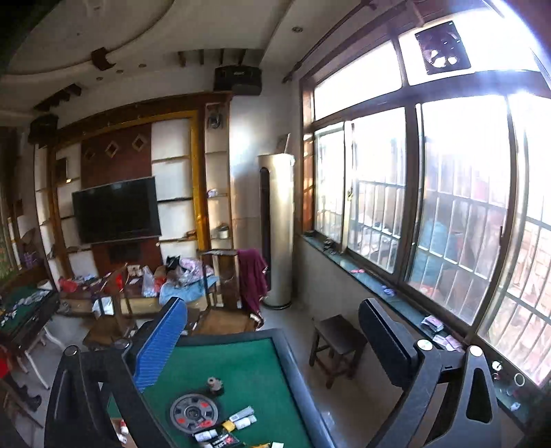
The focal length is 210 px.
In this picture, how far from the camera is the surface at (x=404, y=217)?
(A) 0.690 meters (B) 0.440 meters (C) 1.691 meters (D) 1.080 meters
(D) 1.080 meters
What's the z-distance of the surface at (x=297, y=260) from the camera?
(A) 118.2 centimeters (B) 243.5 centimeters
(B) 243.5 centimeters
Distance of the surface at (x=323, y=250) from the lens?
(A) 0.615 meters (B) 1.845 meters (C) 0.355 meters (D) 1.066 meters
(B) 1.845 meters
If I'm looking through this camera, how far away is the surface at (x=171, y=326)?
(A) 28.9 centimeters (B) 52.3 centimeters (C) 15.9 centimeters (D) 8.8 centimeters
(D) 8.8 centimeters
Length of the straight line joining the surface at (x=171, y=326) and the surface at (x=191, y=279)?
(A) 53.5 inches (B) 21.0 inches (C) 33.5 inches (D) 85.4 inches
(D) 85.4 inches
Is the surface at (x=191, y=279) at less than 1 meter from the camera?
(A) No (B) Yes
(A) No
